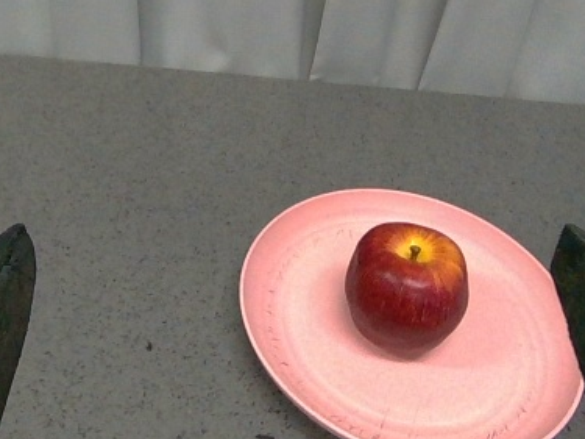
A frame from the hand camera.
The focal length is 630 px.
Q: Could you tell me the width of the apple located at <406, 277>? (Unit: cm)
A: 7.3 centimeters
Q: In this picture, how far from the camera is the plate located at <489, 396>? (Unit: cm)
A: 38.8 centimeters
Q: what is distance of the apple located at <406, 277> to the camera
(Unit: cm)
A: 37.3 centimeters
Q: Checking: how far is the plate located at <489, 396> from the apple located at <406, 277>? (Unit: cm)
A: 9.8 centimeters
